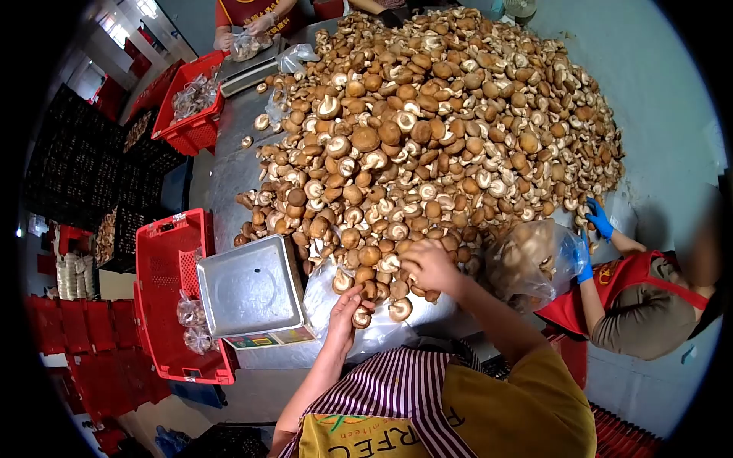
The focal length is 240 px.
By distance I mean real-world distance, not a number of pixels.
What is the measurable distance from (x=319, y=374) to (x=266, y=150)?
685 mm

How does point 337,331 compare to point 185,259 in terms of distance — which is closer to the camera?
point 337,331

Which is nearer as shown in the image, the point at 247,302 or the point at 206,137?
the point at 247,302

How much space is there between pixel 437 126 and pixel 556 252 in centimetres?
46.5

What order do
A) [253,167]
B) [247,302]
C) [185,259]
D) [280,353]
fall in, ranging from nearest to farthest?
[247,302] → [280,353] → [253,167] → [185,259]

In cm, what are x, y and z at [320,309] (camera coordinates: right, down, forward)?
(-14.0, 20.5, 56.5)

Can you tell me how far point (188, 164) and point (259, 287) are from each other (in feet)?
6.509

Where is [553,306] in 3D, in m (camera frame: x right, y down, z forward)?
(0.623, 0.271, 0.617)

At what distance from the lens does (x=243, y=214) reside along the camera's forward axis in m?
0.701

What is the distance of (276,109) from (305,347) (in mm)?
812

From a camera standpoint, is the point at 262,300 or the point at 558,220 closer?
the point at 262,300

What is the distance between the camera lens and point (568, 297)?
566mm

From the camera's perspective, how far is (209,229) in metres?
0.696

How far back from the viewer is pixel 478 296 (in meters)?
0.403

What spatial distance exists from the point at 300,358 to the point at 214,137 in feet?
3.672

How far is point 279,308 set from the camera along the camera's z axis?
54.9cm

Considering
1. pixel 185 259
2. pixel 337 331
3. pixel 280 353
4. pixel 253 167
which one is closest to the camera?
pixel 337 331

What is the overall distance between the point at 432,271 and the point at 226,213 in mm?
708

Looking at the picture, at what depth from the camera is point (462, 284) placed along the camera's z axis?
424 millimetres

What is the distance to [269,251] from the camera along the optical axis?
570 mm

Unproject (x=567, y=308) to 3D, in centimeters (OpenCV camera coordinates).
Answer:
(64.9, 26.8, 56.0)

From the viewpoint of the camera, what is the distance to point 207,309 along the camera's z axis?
548mm

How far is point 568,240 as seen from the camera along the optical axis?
0.454 meters
